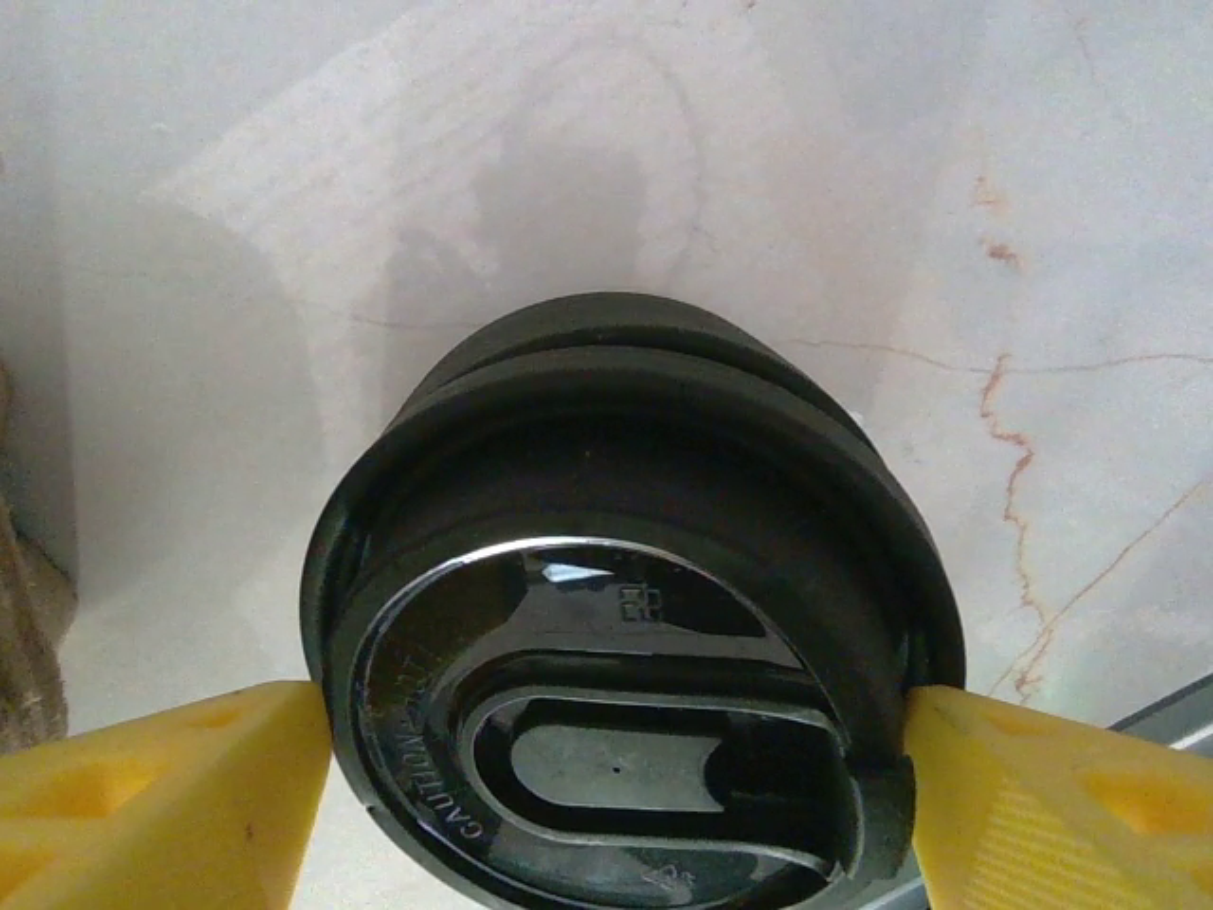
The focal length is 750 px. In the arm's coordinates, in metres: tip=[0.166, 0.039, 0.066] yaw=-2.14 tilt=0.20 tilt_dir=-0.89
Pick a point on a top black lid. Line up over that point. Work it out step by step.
Top black lid: at (628, 624)
Going straight down, the gripper lands at: (613, 721)
Error right in the picture ≈ 0.001 m
Error up in the picture ≈ 0.017 m
Picture right, in the arm's axes = (cos(yaw), sin(yaw)) = (cos(-2.14), sin(-2.14)) = (-0.539, -0.842)
Picture up, in the arm's axes = (-sin(yaw), cos(yaw)) = (0.842, -0.539)
Move = error right * picture right + error up * picture up = 0.001 * (-0.539, -0.842) + 0.017 * (0.842, -0.539) = (0.014, -0.010) m
Target = tip + move = (0.166, 0.039) + (0.014, -0.010) = (0.180, 0.029) m
Length of the move = sqrt(0.014^2 + (-0.010)^2) = 0.017 m
Lined up before moving (within 0.02 m)? 0.017 < 0.02, so yes
